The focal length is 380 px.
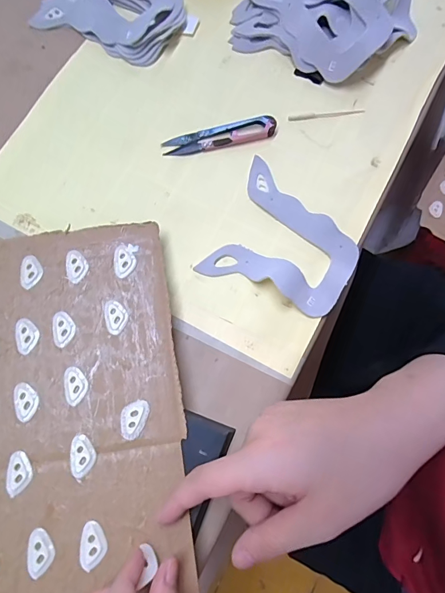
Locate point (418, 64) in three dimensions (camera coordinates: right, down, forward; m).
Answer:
(0.183, -0.217, 0.363)

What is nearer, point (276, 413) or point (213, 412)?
point (276, 413)

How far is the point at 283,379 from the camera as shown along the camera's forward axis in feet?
0.953

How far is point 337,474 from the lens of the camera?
8.09 inches

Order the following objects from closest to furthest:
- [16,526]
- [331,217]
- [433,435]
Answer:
[433,435] → [16,526] → [331,217]

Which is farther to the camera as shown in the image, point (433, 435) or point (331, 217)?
point (331, 217)

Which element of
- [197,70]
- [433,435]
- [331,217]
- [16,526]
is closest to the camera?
[433,435]

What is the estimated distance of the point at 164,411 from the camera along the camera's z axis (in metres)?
0.258

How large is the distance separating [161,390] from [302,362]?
0.362 ft

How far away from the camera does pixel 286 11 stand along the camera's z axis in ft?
1.145

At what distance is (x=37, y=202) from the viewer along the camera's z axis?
322mm

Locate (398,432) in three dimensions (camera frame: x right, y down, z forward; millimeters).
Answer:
(95, 74, 210)

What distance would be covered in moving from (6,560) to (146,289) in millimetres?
193

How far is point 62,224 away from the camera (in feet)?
1.044

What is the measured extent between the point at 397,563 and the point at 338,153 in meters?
0.378

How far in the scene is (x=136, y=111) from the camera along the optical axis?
344 millimetres

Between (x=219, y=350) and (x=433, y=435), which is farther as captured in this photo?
(x=219, y=350)

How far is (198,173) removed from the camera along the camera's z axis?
0.328 metres

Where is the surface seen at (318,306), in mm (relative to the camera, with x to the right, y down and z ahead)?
(74, 8, 301)

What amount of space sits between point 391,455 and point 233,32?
1.248ft

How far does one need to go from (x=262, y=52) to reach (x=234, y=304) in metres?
0.245

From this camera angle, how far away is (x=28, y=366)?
261 mm

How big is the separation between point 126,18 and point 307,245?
28.9 cm
